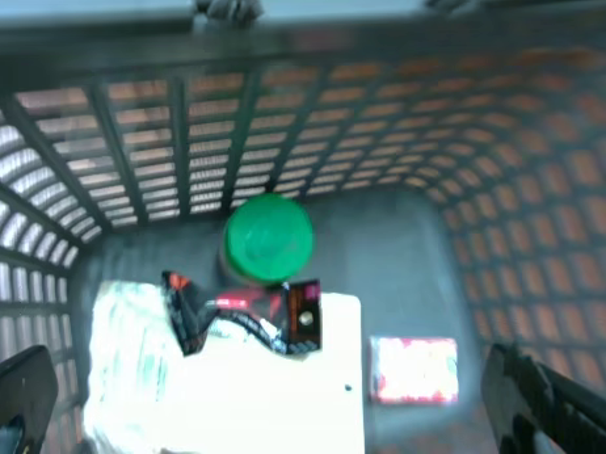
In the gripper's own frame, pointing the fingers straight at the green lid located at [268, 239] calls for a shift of 2 mm left and 80 mm down.
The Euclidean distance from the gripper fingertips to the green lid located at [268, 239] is 221 mm.
